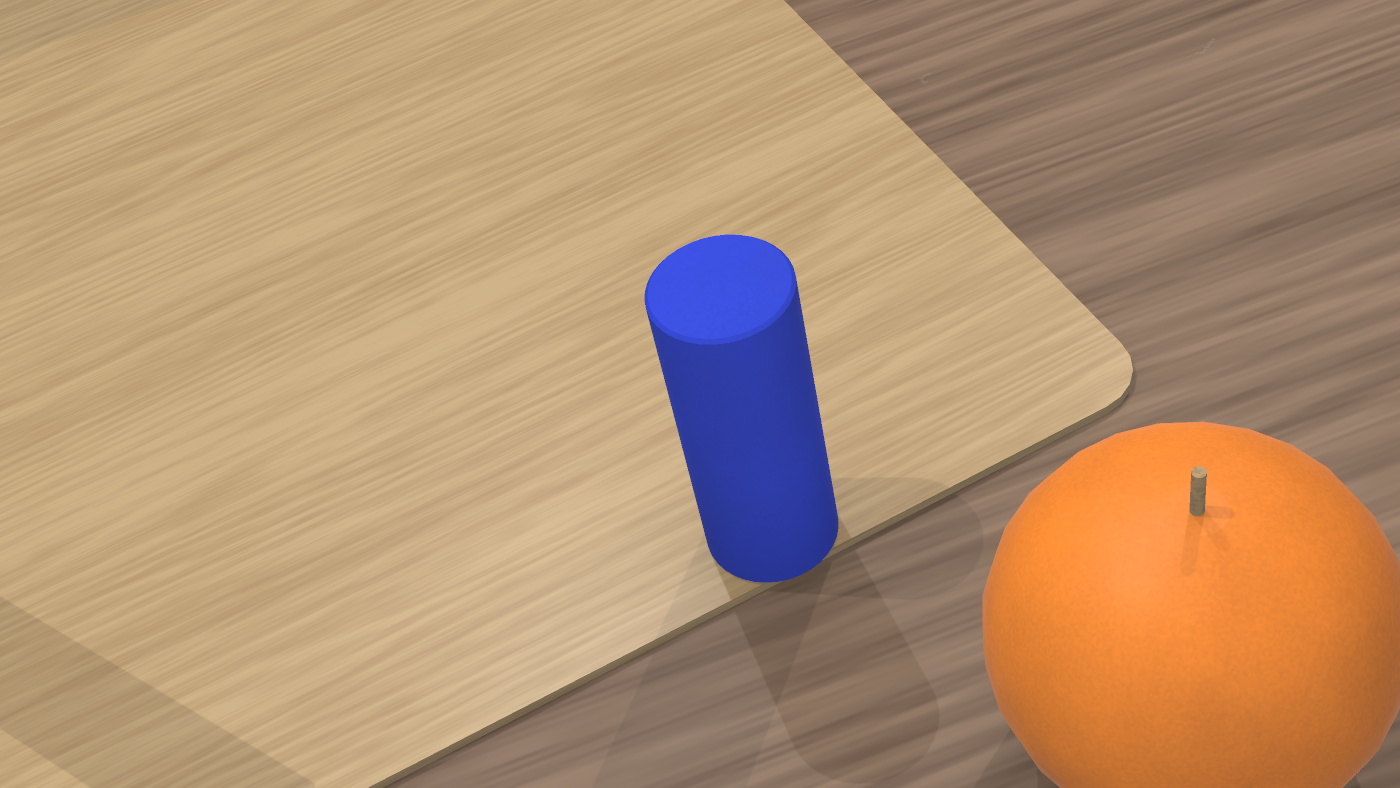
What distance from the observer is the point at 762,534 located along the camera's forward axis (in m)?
0.392

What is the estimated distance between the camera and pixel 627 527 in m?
0.421

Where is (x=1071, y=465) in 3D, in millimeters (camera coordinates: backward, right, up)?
(-342, 66, -13)

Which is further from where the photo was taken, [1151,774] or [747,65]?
[747,65]

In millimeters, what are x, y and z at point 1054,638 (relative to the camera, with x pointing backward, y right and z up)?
(-321, 60, -41)

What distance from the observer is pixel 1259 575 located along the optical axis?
31.1 cm

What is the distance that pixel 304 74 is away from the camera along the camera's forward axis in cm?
55.2

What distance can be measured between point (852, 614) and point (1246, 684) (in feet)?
0.353

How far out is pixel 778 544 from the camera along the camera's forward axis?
0.395 metres

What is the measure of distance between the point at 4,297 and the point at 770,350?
0.251 m

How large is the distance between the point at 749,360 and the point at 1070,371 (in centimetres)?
10.7

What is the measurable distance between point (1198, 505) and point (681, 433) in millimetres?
108

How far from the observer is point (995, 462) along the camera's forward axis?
0.417 m

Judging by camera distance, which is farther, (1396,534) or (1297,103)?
(1297,103)

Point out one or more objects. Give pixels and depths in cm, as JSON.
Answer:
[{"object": "cylinder", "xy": [745, 404], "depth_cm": 36.2}]

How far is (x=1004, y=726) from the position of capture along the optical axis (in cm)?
37.6

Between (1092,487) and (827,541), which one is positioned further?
(827,541)

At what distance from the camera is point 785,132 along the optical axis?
501 millimetres
